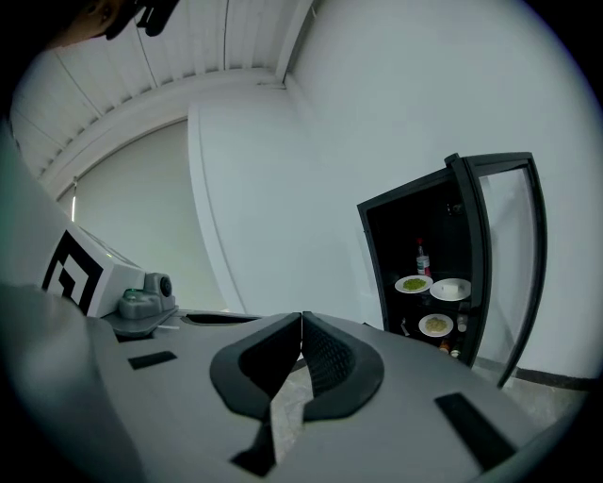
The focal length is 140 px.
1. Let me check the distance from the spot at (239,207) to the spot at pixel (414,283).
Somewhere around 1058 mm.
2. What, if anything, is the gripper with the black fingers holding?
The gripper isn't holding anything.
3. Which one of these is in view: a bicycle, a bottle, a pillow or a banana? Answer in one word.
Bottle
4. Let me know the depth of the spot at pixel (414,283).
Roughly 479 mm.
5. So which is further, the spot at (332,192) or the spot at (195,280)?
It's the spot at (332,192).
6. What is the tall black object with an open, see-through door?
A cabinet
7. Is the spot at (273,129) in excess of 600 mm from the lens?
yes
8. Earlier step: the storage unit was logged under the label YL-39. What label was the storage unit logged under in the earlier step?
The storage unit was logged under the label YL-39.
